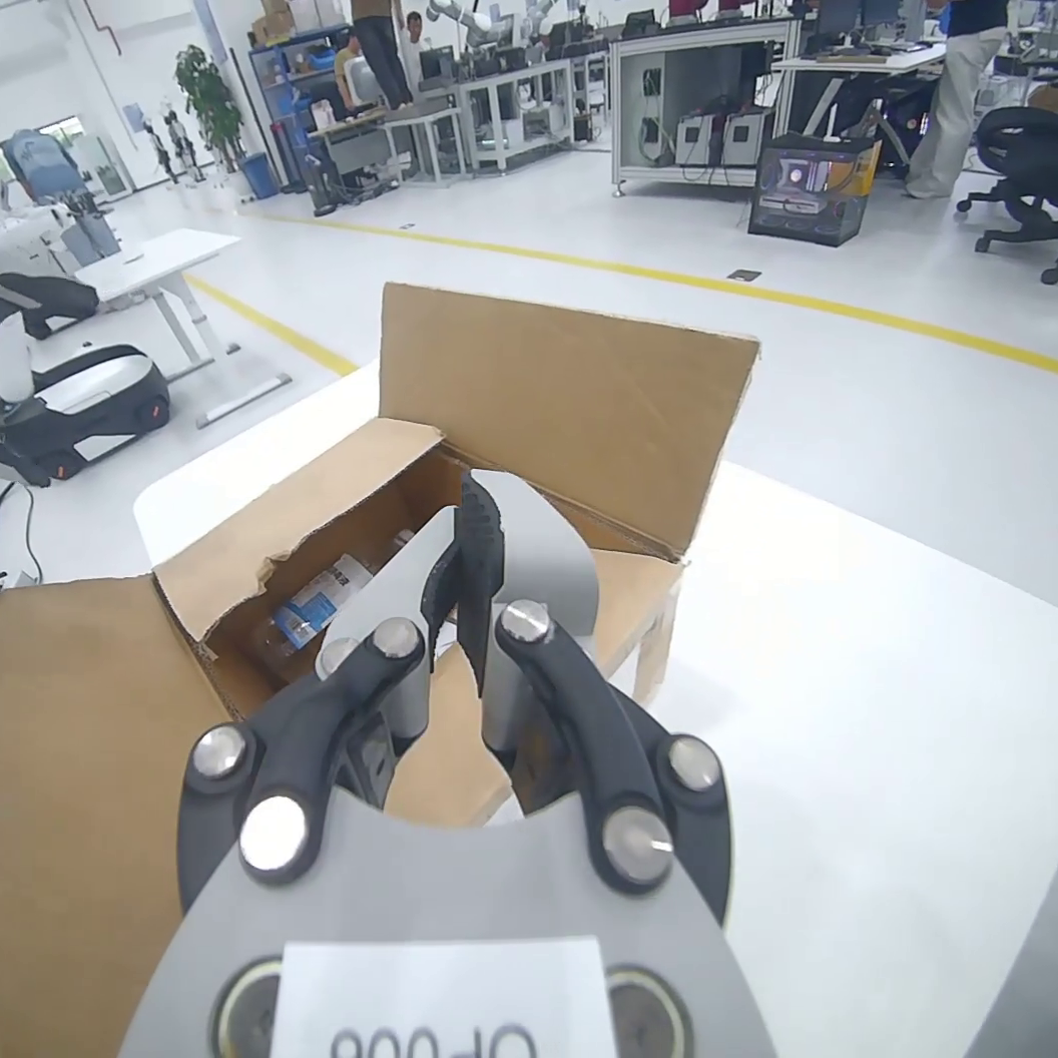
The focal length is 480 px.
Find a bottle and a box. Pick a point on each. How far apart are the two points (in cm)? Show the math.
Bottle: pixel (296, 622), depth ≈ 42.6 cm
Box: pixel (812, 188), depth ≈ 209.9 cm
Gap across the image ≈ 243.8 cm
Depth gap = 209.9 - 42.6 = 167.3 cm
Total distance = √(gap across the image² + depth gap²) = √(243.8² + 167.3²) = 295.7 cm
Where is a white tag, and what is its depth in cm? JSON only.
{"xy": [505, 997], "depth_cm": 4.9}
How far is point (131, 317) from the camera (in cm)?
341.0
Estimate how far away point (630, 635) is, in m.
0.249
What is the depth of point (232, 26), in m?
4.748
